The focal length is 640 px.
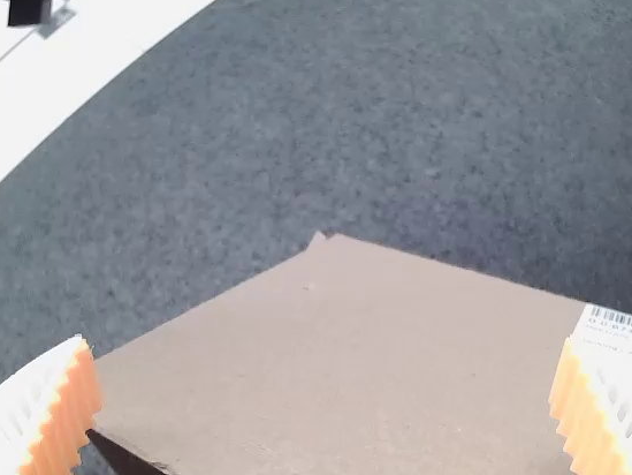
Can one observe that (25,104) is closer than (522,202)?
No

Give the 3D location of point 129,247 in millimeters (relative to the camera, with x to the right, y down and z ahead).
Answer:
(-115, 6, 379)

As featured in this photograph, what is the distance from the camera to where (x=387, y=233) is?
330mm

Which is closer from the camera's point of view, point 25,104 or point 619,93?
point 619,93

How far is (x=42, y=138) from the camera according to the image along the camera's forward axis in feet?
1.620

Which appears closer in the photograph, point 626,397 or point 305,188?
point 626,397

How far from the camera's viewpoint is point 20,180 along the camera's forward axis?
46.3 centimetres

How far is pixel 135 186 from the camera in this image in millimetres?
410

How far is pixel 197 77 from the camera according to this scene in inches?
17.99

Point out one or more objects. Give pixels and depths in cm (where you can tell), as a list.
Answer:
- white floor (10, 95): 56.8 cm
- white label (627, 342)
- flat cardboard panel (379, 371)

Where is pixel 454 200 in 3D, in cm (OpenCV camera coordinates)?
(7.3, -2.0, 32.9)

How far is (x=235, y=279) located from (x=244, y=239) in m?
0.026

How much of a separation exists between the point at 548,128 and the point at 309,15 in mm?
214

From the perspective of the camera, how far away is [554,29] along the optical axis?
0.379 m

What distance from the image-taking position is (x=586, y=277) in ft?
0.922

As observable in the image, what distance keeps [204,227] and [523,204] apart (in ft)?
0.595

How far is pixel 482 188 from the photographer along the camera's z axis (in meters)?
0.328

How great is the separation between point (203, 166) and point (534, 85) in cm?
21.5
